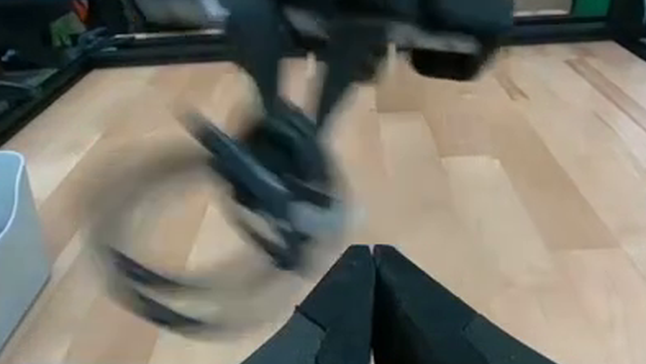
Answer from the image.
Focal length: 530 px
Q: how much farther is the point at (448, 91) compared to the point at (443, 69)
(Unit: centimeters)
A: roughly 34.1 centimeters
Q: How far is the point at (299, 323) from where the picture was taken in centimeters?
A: roughly 7.1 centimeters
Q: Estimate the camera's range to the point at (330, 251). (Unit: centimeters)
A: roughly 37.4 centimeters
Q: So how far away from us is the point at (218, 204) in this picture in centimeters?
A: roughly 44.1 centimeters
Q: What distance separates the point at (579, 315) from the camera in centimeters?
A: roughly 30.6 centimeters
